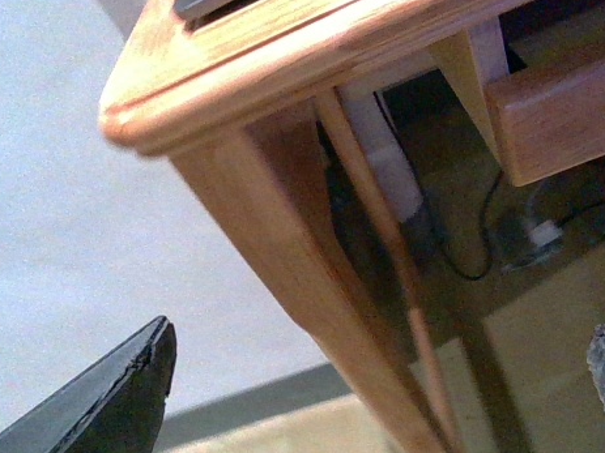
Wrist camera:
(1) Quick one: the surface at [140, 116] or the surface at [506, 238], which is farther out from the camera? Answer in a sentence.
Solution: Of the two, the surface at [506, 238] and the surface at [140, 116], the farther is the surface at [506, 238].
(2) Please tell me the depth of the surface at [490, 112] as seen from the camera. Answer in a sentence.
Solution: Measured from the camera, the surface at [490, 112] is 22.3 cm away.
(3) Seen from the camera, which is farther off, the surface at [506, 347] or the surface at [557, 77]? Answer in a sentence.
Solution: Of the surface at [506, 347] and the surface at [557, 77], the more remote from the camera is the surface at [506, 347].
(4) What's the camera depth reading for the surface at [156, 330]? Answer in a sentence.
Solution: The camera depth at the surface at [156, 330] is 9.2 cm.
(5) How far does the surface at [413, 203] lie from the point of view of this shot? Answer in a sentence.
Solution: Looking through the camera, the surface at [413, 203] is about 95.8 cm away.
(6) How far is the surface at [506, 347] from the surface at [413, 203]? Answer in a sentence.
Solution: The direct distance between the surface at [506, 347] and the surface at [413, 203] works out to 30.2 cm.
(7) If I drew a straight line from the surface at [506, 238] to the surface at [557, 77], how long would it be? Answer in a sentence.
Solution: The vector from the surface at [506, 238] to the surface at [557, 77] has a length of 86.3 cm.
